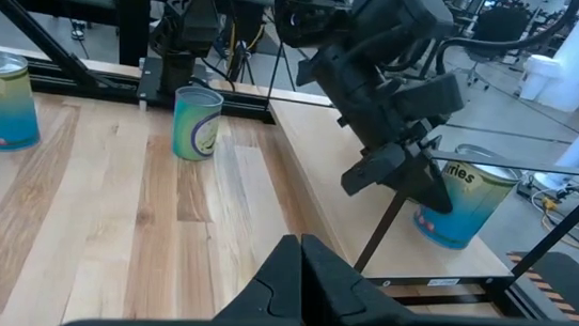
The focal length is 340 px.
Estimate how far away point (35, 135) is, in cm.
44.6
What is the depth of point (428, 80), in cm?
31.9
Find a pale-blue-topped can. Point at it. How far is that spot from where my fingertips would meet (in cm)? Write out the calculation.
Where the fingertips would meet: pixel (296, 250), depth ≈ 10.9 cm
Pale-blue-topped can: pixel (198, 99), depth ≈ 47.5 cm
Forward = object depth − fingertip depth = 47.5 − 10.9 = 36.6 cm
Right of the fingertips ≈ -10.0 cm
Down from the fingertips ≈ -14.6 cm
Distance = √(forward² + right² + down²) = √(36.6² + (-10.0)² + (-14.6)²) = 40.7 cm
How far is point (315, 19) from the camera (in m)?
0.34
